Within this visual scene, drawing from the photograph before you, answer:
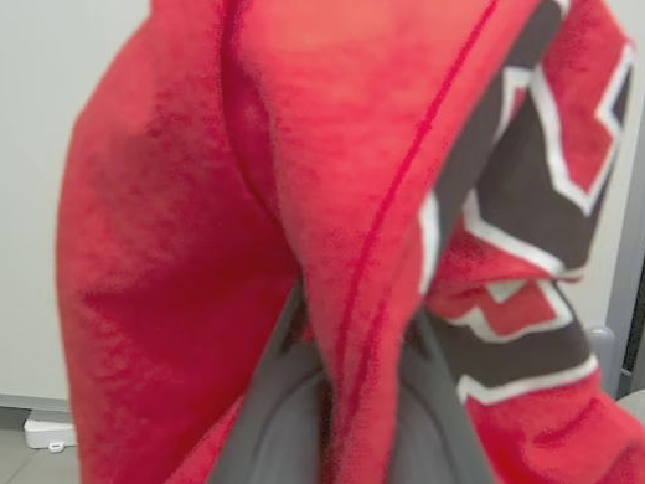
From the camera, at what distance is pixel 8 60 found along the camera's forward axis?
681 millimetres

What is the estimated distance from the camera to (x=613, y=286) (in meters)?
0.672

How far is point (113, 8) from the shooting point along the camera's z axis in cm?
63.9

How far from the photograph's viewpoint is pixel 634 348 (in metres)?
0.710

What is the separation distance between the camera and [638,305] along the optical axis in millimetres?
691

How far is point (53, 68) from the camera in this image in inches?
26.63
